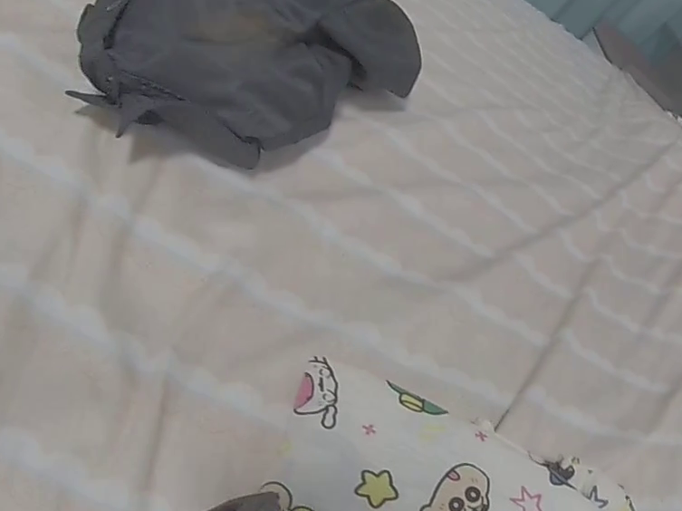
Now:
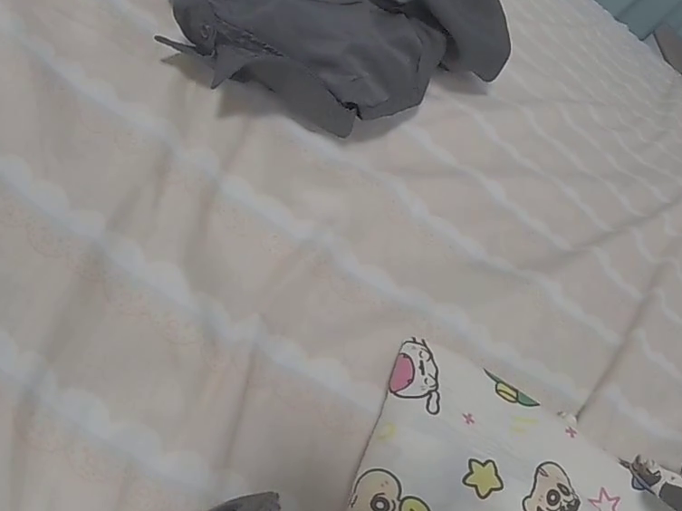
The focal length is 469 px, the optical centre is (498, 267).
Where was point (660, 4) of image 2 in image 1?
out of view
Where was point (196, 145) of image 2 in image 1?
[109, 191]
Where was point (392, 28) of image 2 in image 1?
[291, 59]
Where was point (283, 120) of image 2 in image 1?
[193, 158]
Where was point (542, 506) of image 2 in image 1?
out of view
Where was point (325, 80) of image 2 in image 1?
[223, 118]
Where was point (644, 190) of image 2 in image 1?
[574, 189]
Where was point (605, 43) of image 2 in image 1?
[537, 44]
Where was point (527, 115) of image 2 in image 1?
[447, 126]
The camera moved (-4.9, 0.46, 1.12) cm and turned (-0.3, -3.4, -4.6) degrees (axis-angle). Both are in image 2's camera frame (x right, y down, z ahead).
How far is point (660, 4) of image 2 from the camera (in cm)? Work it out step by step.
Same point in image 1: out of view, so can't triangulate
Depth by eye ≈ 142.6 cm
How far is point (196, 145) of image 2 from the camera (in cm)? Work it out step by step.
Same point in image 1: (109, 191)
Lens distortion: too large to triangulate
Depth by eye ≈ 25.9 cm
